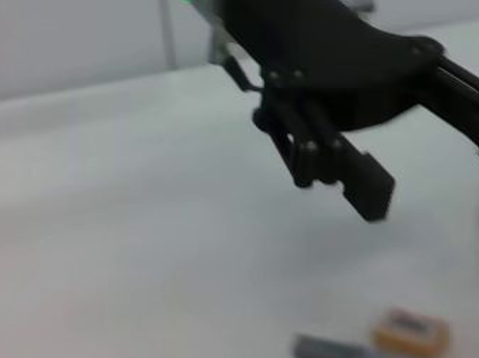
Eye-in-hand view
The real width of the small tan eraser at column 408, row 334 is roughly 22 millimeters.
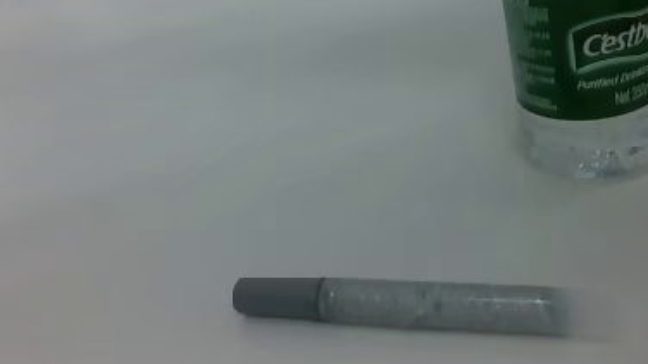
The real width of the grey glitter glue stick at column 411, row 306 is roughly 16 millimeters.
